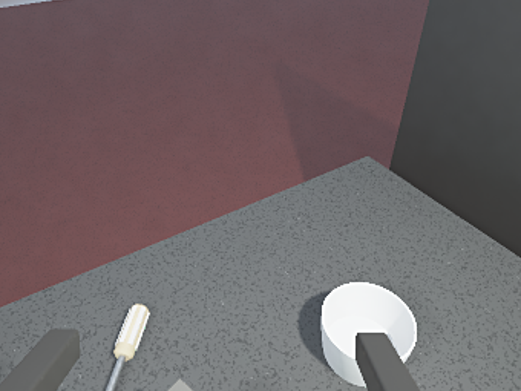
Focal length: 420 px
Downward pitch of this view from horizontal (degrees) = 40
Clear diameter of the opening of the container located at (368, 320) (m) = 0.085
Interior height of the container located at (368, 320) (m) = 0.048
